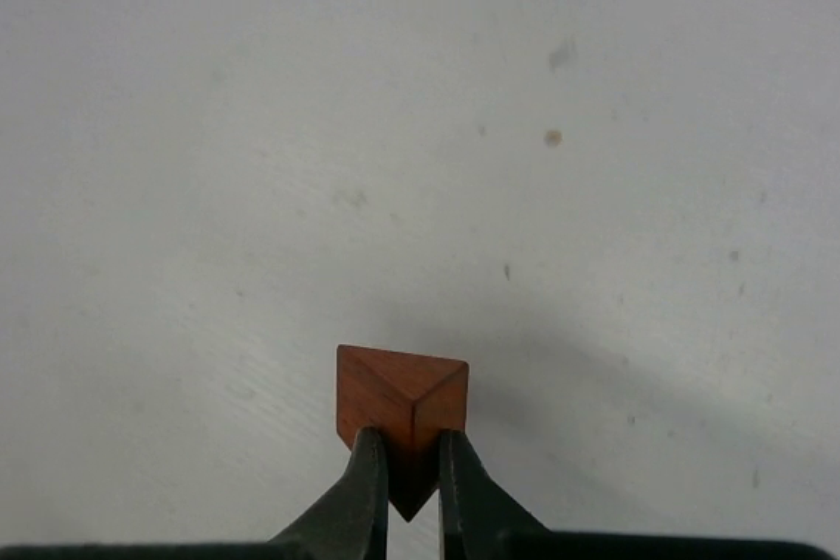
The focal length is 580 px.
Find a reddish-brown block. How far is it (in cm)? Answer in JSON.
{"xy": [408, 396], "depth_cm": 13.1}
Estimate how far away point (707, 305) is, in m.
0.17
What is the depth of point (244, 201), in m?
0.21
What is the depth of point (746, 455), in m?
0.18
